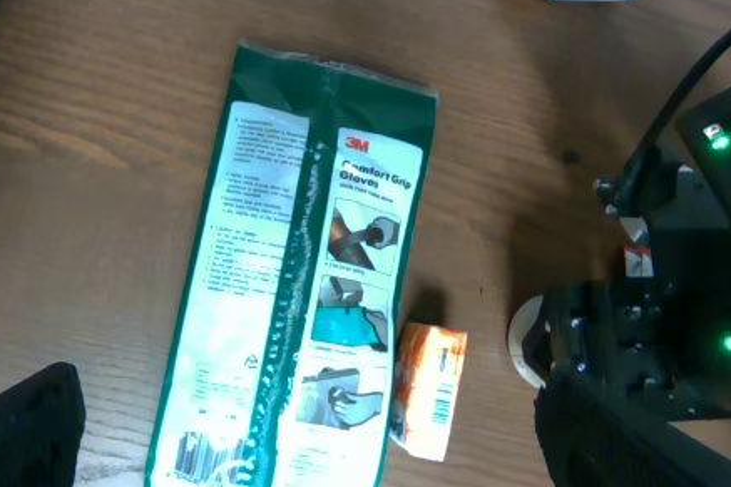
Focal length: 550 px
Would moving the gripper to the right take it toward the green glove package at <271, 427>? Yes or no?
No.

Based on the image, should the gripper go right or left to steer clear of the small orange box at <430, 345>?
left

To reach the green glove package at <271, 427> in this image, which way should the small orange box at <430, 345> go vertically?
down

